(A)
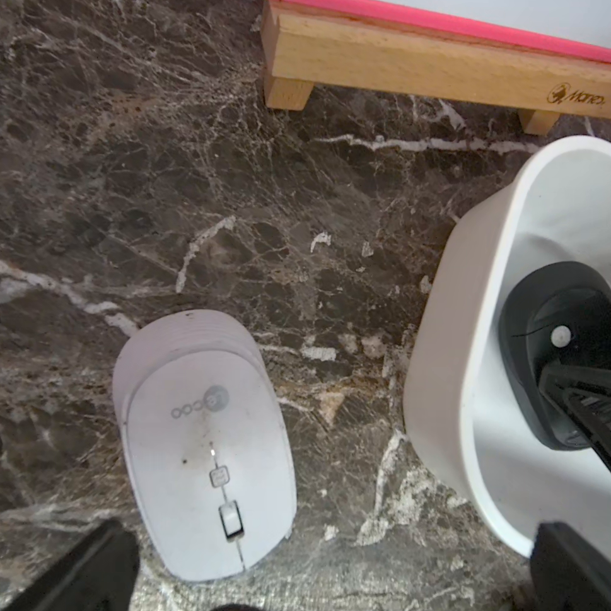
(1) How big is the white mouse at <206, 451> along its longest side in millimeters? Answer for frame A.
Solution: 98 mm
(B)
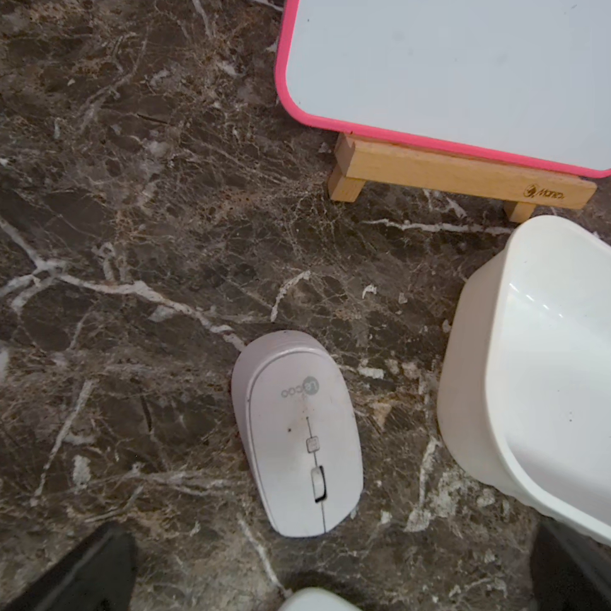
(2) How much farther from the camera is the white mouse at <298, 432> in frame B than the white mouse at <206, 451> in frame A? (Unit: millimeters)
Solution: 55 mm
